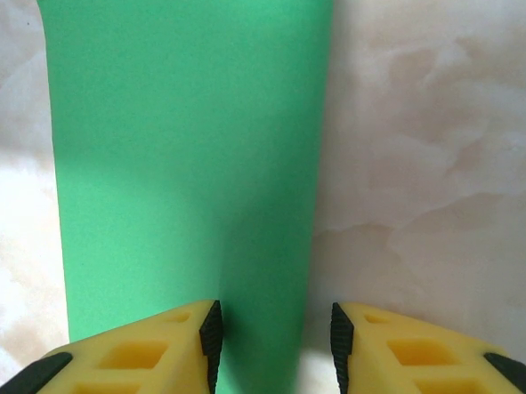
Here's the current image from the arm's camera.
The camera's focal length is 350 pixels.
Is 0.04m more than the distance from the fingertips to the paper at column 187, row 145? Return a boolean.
False
